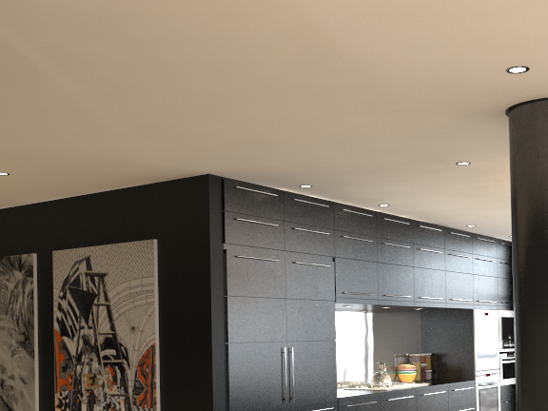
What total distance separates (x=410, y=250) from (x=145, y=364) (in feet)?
10.6

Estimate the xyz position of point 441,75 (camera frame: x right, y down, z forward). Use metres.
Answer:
(0.77, -0.59, 3.92)

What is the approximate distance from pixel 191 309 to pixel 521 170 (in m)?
2.72

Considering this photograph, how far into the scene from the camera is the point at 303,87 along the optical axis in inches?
161

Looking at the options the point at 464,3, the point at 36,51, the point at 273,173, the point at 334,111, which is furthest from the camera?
the point at 273,173

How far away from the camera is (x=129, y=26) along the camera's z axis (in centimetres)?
334

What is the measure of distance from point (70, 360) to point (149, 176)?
5.59 feet

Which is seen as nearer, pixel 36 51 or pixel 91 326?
pixel 36 51

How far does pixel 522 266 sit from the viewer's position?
14.0 ft

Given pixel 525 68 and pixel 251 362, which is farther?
pixel 251 362

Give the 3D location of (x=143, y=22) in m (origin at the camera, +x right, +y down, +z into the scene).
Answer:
(-0.48, -0.67, 3.30)

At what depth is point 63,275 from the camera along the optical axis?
691cm

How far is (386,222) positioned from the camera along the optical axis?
8.02 meters

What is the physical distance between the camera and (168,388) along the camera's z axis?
612cm

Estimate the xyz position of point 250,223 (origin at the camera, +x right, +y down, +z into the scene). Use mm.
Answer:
(-173, 136, 6383)

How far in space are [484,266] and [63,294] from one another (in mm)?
5076

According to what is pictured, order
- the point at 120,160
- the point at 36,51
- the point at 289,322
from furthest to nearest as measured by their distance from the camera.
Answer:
the point at 289,322 > the point at 120,160 > the point at 36,51

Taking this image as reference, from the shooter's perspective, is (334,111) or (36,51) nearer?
(36,51)

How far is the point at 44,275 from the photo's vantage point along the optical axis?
711 centimetres

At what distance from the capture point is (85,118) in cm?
464

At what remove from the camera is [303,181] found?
643cm

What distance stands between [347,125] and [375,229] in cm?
316

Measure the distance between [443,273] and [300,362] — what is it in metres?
2.79
